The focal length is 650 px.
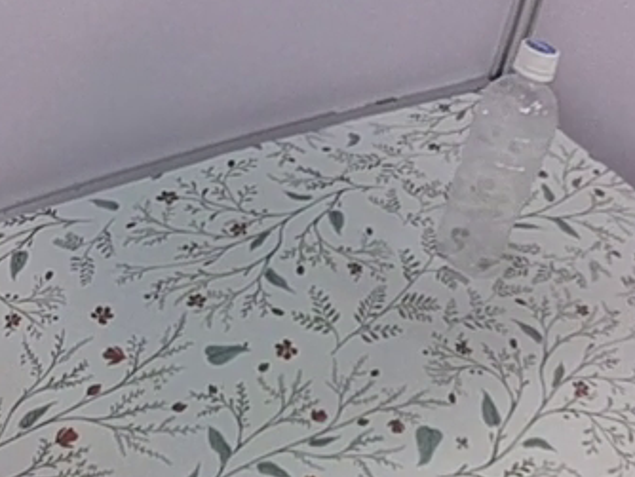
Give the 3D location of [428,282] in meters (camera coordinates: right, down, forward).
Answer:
(0.096, 0.037, 0.554)

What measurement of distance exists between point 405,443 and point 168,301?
0.211 metres

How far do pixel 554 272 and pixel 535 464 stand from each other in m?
0.212

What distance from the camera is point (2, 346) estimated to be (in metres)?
0.436

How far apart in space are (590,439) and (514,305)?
14.0 cm

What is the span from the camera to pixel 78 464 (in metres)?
0.382

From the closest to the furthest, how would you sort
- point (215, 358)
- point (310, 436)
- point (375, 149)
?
point (310, 436)
point (215, 358)
point (375, 149)

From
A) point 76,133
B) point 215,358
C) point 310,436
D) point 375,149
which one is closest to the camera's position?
point 310,436

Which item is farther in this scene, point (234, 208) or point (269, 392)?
point (234, 208)

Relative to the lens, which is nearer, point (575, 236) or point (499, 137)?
point (499, 137)

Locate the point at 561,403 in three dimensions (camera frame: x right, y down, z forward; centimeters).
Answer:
(19.5, 12.8, 47.8)

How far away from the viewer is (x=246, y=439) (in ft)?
1.372

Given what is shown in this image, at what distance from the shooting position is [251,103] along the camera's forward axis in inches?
26.12

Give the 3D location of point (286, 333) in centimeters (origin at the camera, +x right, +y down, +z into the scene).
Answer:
(-2.4, 7.2, 49.0)

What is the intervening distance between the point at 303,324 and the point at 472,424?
5.91 inches

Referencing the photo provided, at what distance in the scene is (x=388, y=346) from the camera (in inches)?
19.52

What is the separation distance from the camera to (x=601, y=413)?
0.477 meters

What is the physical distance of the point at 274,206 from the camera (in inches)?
23.35

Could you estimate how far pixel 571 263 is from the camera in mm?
603

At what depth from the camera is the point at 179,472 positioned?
393 mm

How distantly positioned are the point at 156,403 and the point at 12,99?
0.282 metres

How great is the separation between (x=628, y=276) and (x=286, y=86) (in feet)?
1.329

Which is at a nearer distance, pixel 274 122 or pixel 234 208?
pixel 234 208
